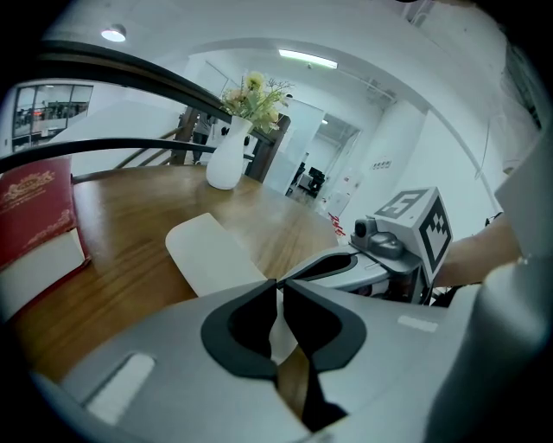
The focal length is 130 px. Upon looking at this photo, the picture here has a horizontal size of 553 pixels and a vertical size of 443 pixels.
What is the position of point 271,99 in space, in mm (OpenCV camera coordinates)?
(-14, -303, 261)

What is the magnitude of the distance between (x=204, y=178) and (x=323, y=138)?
4822mm

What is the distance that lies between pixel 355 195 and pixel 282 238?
2019 millimetres

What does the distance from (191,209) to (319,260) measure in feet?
0.757

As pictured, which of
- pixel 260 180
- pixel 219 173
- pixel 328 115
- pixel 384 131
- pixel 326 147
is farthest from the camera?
pixel 326 147

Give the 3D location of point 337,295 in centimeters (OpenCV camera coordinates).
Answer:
(3.8, 4.9, 7.1)

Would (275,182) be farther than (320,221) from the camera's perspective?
Yes

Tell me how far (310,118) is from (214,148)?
9.761ft

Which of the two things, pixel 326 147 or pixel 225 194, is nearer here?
pixel 225 194

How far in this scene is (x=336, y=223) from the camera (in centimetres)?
159.0

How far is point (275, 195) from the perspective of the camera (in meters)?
0.535

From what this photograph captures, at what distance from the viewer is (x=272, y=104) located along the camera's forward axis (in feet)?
0.908

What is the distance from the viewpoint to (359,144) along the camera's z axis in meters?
2.354

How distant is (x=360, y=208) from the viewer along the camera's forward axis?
4.879ft

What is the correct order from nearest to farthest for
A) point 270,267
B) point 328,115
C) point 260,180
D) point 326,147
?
1. point 270,267
2. point 260,180
3. point 328,115
4. point 326,147

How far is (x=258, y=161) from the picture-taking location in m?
1.194

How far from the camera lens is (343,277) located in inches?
3.85

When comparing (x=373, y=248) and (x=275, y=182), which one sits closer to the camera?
(x=373, y=248)

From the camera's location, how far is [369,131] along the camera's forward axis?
220.2 cm

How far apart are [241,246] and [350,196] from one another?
2250mm

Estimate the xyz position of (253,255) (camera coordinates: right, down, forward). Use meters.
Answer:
(-0.037, 0.058, 0.198)

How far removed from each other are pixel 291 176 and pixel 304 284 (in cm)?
321.9

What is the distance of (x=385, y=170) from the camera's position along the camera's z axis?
1.237 m
